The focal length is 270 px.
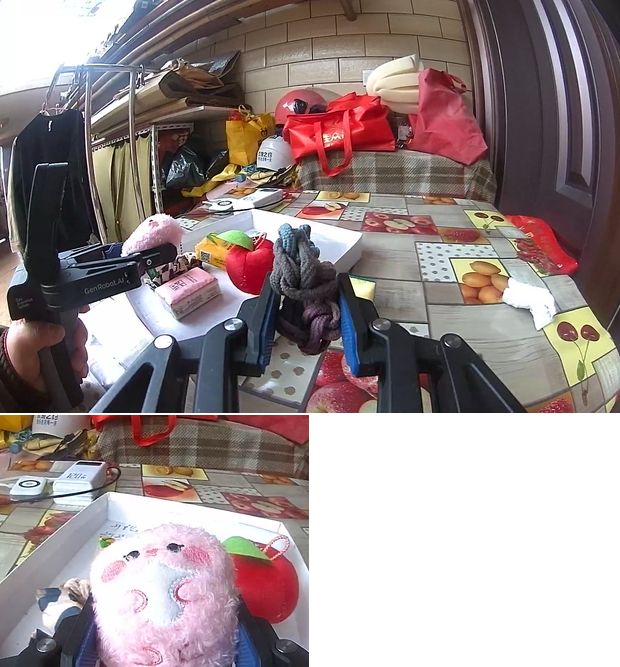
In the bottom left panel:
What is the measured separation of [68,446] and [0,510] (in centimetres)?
48.0

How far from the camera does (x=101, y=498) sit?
35.2 cm

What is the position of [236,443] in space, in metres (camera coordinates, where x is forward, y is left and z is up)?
(0.763, -0.245, 0.291)

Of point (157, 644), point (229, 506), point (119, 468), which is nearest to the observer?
point (157, 644)

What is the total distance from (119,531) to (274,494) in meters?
0.401

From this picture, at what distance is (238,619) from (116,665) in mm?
46

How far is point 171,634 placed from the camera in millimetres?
82

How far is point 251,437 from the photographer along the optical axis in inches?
29.48

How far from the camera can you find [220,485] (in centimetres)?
58.4

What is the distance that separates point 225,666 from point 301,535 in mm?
388

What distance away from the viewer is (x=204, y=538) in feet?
0.359

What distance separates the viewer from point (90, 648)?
0.085 meters

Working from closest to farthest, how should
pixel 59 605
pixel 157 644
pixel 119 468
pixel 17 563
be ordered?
1. pixel 157 644
2. pixel 59 605
3. pixel 17 563
4. pixel 119 468

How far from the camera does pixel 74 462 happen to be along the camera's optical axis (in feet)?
2.075

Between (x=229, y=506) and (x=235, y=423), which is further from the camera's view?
(x=235, y=423)

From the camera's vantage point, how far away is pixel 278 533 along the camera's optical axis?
333mm

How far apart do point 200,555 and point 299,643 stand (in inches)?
6.77

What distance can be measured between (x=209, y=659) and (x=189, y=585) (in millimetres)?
26

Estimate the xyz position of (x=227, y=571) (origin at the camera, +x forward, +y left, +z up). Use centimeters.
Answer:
(10.1, -2.7, -1.2)

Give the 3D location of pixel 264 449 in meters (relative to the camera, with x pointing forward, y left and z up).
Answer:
(0.756, -0.337, 0.278)

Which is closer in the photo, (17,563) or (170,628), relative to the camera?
(170,628)

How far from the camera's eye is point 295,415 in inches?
27.06
